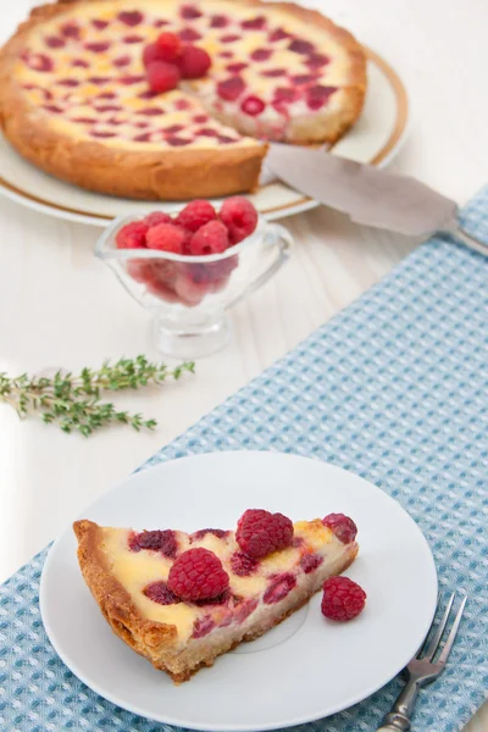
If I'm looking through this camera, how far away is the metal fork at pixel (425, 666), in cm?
approx. 60.1 centimeters

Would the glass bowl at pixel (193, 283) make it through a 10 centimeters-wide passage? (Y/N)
Y

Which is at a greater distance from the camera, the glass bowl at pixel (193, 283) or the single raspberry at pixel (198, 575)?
the glass bowl

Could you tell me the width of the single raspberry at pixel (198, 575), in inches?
approx. 0.9 inches

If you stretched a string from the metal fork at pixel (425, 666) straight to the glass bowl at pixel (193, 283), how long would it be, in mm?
approx. 269 millimeters

